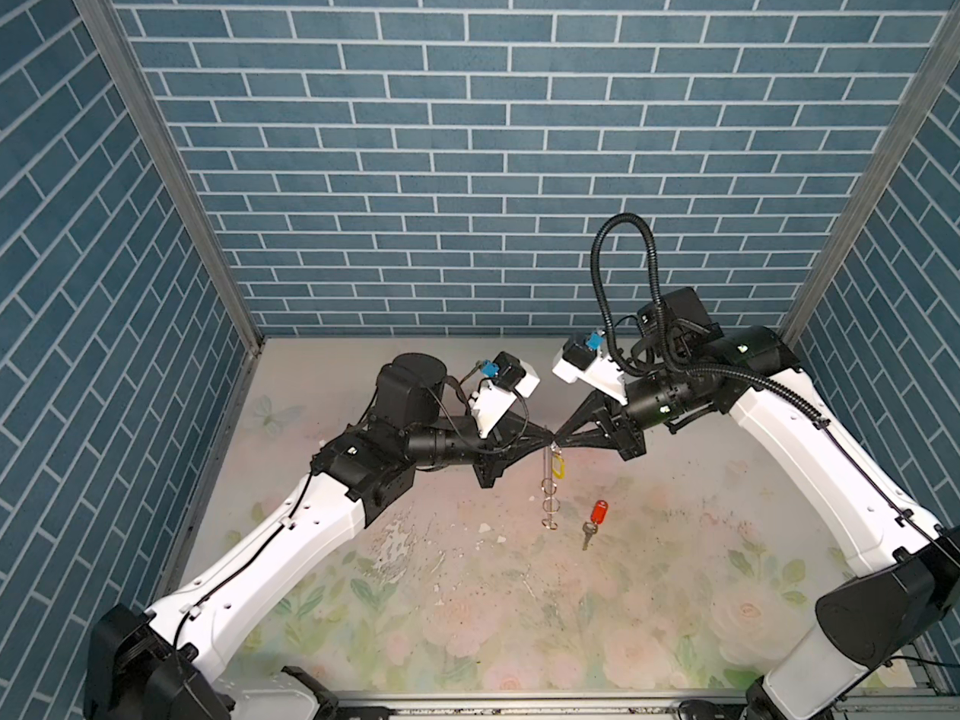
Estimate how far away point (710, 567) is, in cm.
91.2
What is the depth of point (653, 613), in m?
0.864
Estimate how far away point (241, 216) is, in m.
1.038
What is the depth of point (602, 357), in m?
0.621
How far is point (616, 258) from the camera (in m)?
1.111
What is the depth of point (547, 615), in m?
0.860
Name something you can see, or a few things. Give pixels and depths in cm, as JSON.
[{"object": "key with red tag", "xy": [598, 514], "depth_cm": 96.5}]
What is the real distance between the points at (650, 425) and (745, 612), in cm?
43.7
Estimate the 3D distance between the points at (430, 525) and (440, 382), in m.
0.453
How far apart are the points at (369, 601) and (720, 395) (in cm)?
62.2
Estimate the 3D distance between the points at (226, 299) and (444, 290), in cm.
44.8
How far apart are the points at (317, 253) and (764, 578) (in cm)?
99.1
